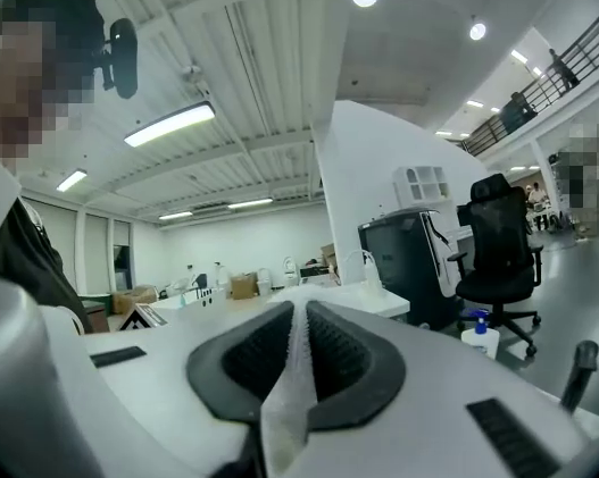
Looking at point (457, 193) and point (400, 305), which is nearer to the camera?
point (400, 305)

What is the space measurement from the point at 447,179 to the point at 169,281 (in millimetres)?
8429

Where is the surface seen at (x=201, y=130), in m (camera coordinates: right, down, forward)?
(-1.358, -1.462, 1.874)

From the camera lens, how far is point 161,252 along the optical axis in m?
5.224

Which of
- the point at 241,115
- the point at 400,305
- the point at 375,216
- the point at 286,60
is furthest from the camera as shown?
the point at 375,216

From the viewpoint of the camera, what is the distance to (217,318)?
3.021 meters

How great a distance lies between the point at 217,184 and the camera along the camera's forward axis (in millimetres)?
3731

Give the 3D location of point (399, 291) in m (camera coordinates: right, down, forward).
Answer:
(0.786, 0.430, 1.236)

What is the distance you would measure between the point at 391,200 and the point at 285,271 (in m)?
3.797

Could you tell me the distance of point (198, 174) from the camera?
3054mm

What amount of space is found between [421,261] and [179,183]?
173.87 inches

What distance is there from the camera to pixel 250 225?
5.523 meters

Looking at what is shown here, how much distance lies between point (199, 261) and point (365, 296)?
5.754 m

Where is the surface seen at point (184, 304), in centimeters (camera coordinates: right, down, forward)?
(-170.3, 102.3, 224.9)

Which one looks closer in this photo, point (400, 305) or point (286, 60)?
point (400, 305)

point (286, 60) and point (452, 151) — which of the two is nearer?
point (286, 60)

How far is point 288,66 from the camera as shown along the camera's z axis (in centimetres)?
120.2

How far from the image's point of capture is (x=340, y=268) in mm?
1752

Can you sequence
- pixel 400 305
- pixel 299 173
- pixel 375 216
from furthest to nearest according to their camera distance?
pixel 299 173, pixel 375 216, pixel 400 305

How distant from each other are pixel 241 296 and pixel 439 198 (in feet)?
17.794

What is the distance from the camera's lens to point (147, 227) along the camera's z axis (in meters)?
4.693

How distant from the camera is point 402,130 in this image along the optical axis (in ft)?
8.926

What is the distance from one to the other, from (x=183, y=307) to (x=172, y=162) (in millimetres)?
2341
